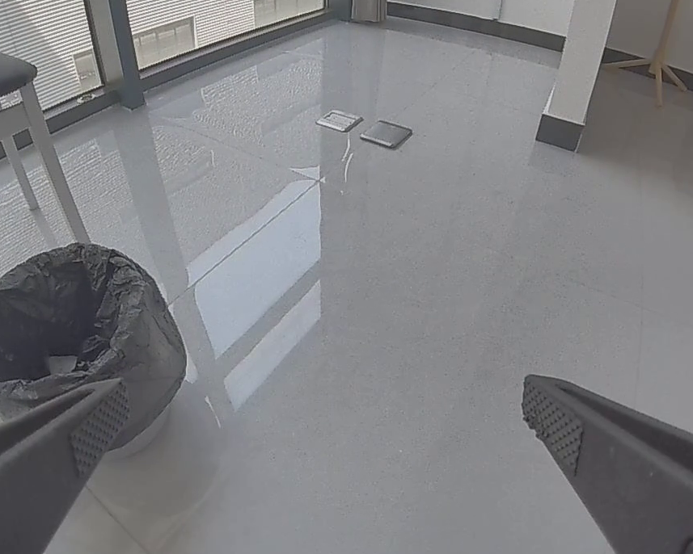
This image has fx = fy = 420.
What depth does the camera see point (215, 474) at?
56.3cm.
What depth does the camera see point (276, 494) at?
55.3cm.
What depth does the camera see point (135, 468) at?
55.1cm.
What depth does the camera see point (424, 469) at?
58.7cm.
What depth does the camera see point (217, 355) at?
69.2cm.
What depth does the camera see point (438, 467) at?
59.0cm.
